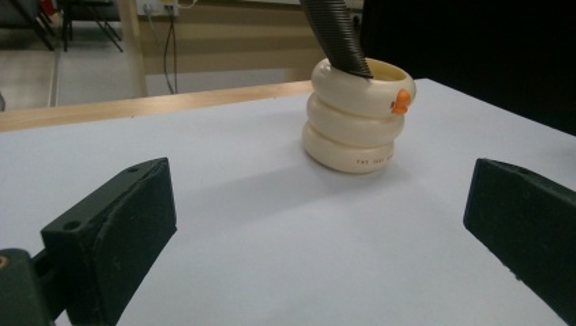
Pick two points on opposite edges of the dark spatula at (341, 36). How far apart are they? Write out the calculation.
Real size ≈ 3.1 cm
Edge pixels: (321, 46), (353, 31)
Apparent size = √((353 - 321)² + (46 - 31)²) = 35 px
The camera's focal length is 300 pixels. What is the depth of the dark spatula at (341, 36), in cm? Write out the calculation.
Distance from the camera = focal length · real size / apparent size = 300 · 3.1 / 35 = 26.6 cm
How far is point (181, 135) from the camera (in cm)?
33.2
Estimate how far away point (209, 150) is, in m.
0.31
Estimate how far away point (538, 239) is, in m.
0.07
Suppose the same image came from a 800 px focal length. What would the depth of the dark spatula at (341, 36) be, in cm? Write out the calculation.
Distance from the camera = focal length · real size / apparent size = 800 · 3.1 / 35 = 70.9 cm
